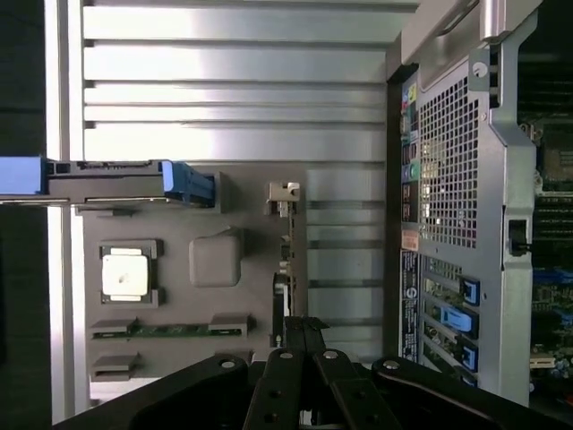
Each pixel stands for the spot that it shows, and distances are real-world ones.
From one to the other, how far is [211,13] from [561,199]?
1.284 feet

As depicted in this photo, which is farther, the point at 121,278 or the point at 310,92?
the point at 310,92

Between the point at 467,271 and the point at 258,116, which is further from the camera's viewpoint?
the point at 258,116

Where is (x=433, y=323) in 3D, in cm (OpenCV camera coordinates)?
(13.1, 9.3, 31.1)

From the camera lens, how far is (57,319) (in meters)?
0.347

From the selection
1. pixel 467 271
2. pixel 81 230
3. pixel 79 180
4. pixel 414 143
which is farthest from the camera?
pixel 81 230

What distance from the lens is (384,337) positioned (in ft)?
1.140

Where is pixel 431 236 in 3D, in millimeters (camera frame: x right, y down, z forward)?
(116, 14, 280)

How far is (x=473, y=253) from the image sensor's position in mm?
219

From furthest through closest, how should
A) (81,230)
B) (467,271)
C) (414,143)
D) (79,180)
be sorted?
(81,230), (414,143), (467,271), (79,180)

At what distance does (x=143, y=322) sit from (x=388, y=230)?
0.254 meters

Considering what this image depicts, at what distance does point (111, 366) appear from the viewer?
31.9cm

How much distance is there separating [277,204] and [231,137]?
0.301 ft

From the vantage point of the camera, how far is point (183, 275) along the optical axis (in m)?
0.344

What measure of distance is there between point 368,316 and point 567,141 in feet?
0.852

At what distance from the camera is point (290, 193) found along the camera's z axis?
0.228 m

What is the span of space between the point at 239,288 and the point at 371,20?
0.299m

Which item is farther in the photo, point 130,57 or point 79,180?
point 130,57

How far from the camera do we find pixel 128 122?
34.8 centimetres

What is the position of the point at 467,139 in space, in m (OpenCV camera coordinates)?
(0.118, -0.052, 0.226)

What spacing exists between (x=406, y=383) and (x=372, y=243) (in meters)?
0.272

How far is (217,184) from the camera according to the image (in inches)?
12.08

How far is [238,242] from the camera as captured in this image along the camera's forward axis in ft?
0.698
